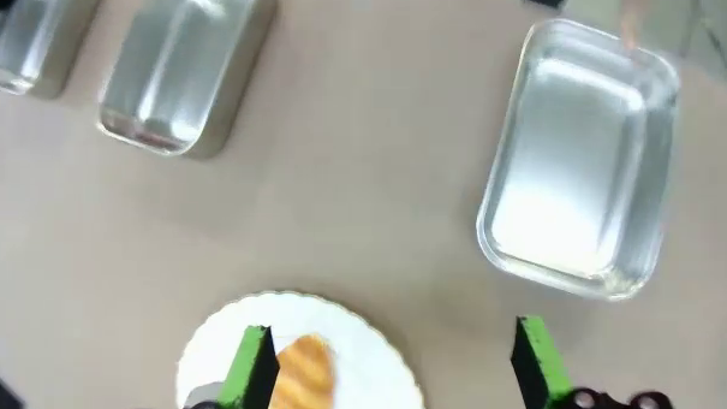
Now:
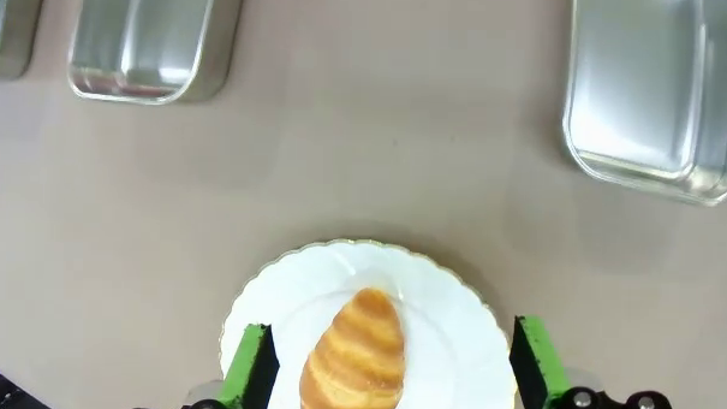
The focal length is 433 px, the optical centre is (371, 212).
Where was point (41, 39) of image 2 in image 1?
[77, 69]
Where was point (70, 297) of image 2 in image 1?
[59, 299]
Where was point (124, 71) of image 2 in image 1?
[142, 119]
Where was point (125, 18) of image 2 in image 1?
[151, 73]
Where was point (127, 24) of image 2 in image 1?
[152, 78]
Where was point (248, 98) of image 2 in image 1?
[239, 162]
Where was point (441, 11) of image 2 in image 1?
[405, 114]
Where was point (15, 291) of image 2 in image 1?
[9, 283]
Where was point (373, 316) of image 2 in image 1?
[308, 360]
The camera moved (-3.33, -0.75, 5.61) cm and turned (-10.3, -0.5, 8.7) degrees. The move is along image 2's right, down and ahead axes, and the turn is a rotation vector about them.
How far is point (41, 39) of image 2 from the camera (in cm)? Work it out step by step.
In image 1: (77, 69)
Lens distortion: too large to triangulate
Depth by eye ≈ 32.0 cm
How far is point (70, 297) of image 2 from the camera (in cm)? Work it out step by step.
In image 1: (59, 299)
Lens distortion: too large to triangulate
Depth by eye ≈ 35.7 cm
